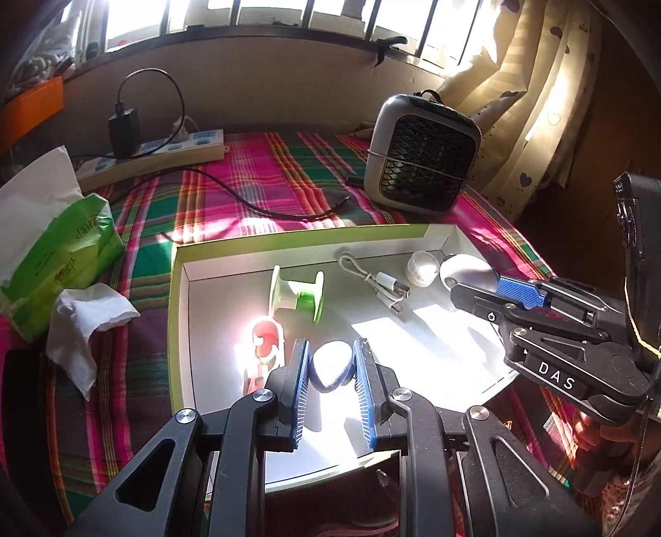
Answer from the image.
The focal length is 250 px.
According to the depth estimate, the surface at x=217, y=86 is 13.3 in from the camera.
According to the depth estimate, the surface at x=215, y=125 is 15.5 in from the camera.
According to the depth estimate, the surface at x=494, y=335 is 7.4 in from the camera.
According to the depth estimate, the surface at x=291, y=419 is 2.7 in from the camera.
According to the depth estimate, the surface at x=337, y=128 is 18.9 in from the camera.
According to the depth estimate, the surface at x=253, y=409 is 2.7 in from the camera.
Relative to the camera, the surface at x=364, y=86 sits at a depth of 17.0 in.
